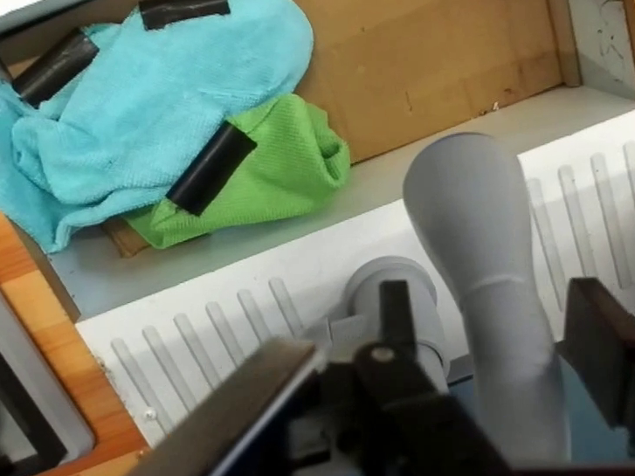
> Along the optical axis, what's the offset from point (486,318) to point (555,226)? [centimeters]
19.2
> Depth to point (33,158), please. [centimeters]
35.7
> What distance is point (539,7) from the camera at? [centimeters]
38.3
